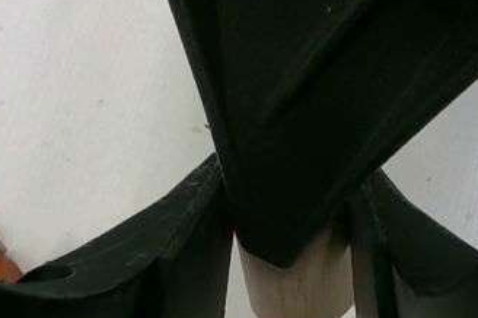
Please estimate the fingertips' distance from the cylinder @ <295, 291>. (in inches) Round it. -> 1 inch.
